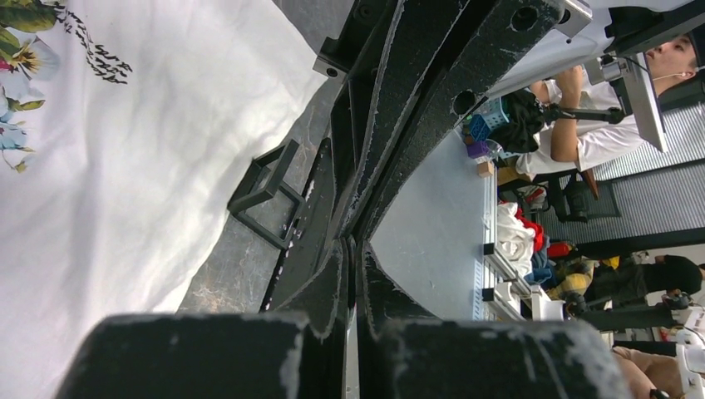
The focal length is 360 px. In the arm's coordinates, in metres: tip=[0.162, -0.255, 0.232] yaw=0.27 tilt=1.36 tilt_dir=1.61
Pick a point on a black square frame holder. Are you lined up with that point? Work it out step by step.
Black square frame holder: at (250, 195)
Spot straight below the gripper: (155, 294)
Offset right in the picture ≈ 0.052 m
Offset up in the picture ≈ 0.090 m
Picture right, in the arm's axes = (cos(yaw), sin(yaw)) = (cos(0.27), sin(0.27)) = (0.964, 0.267)
Picture up, in the arm's axes = (-sin(yaw), cos(yaw)) = (-0.267, 0.964)
Move = offset right × picture right + offset up × picture up = 0.052 × (0.964, 0.267) + 0.090 × (-0.267, 0.964) = (0.026, 0.101) m
Goal = tip + move = (0.162, -0.255) + (0.026, 0.101) = (0.188, -0.154) m
Length of the move = √(0.026² + 0.101²) = 0.104 m
Lined up (within 0.02 m)? 0.104 ≥ 0.02, so no
